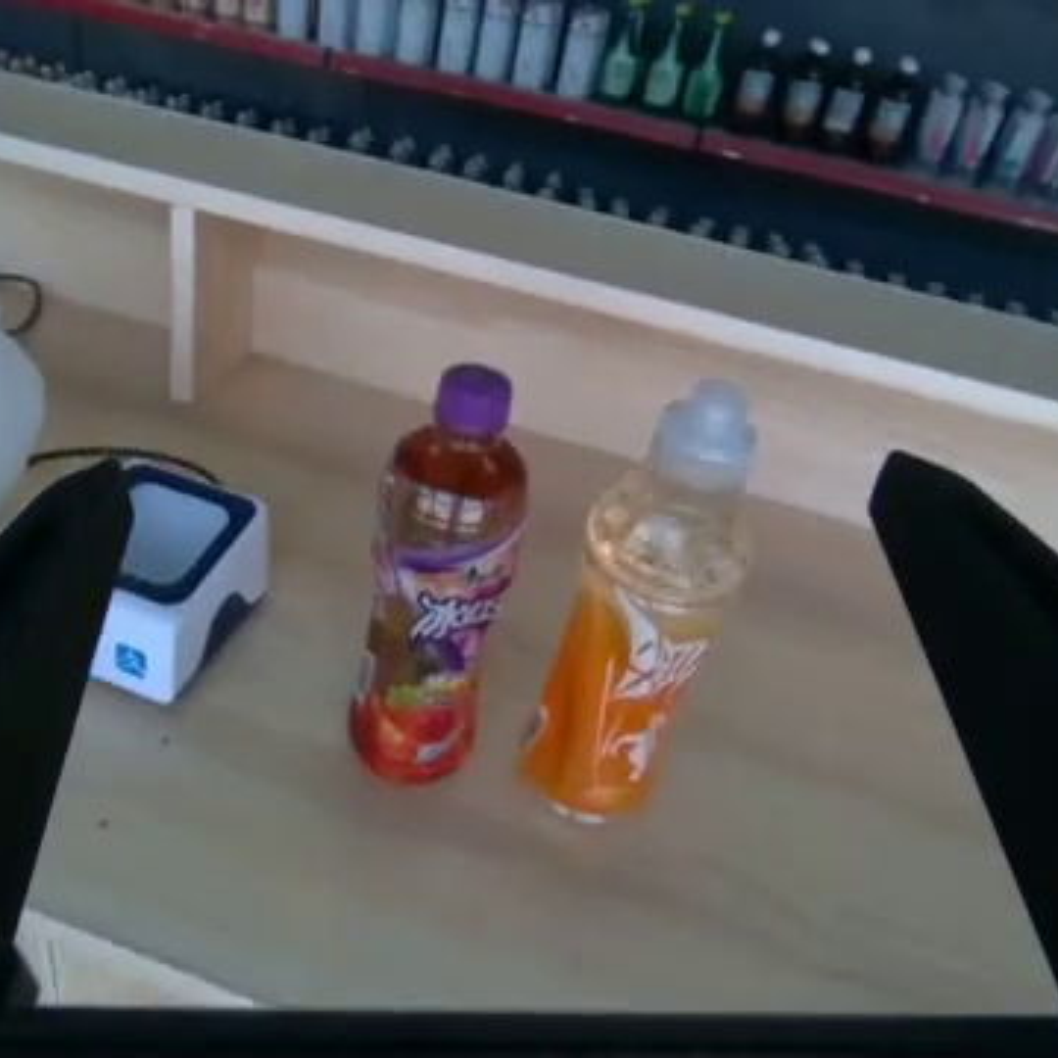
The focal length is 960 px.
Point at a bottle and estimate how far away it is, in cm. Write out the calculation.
Position in the image: (665, 527)
Edge pixels: (584, 572), (716, 629)
Span in pixels = √((716 - 584)² + (629 - 572)²) = 144 px
Real span ≈ 5.0 cm
Distance = focal length · real span / span in pixels = 960 · 5.0 / 144 = 33.3 cm
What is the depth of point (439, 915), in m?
0.41
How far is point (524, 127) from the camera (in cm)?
199.7
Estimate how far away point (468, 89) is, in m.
1.90
